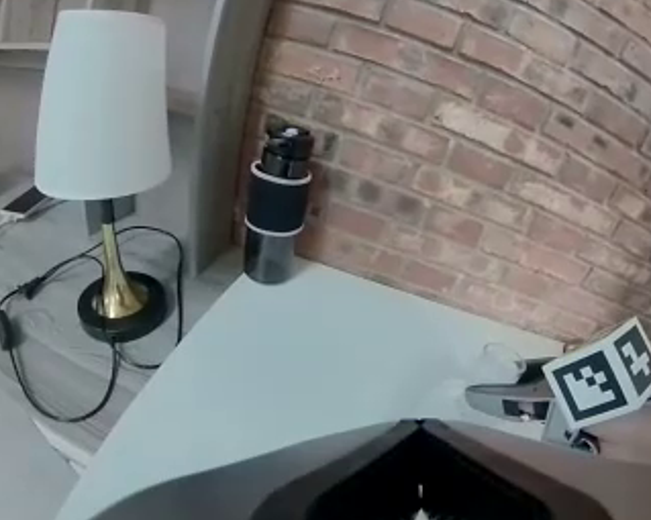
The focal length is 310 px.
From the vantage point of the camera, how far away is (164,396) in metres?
0.339

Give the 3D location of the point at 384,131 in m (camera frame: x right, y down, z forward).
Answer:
(0.089, -0.213, 0.484)

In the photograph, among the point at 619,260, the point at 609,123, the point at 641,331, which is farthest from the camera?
the point at 619,260

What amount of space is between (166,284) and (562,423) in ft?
1.903

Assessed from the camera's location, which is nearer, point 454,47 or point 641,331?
point 641,331

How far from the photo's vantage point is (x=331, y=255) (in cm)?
62.0

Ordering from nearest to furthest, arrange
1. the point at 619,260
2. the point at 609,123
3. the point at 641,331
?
the point at 641,331 < the point at 609,123 < the point at 619,260

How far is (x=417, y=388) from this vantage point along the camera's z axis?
40.9 centimetres

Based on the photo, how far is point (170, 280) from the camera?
0.530 meters

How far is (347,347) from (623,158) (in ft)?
1.906

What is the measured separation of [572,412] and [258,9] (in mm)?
640

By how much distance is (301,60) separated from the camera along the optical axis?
470 mm

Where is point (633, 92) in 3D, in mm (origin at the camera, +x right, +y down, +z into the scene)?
(482, -298, 310)

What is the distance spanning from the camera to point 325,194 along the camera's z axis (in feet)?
1.854

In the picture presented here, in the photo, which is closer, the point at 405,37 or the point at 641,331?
the point at 641,331

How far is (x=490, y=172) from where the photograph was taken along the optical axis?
45.8 cm

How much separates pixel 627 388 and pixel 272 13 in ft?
2.195

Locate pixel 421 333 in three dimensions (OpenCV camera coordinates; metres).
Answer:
(0.164, 0.130, 0.513)

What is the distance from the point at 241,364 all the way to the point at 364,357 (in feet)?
0.566

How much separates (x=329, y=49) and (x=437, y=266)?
1.399 feet

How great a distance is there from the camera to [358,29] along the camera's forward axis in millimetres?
424

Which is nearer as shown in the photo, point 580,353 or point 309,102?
point 580,353

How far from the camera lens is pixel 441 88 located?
1.395ft
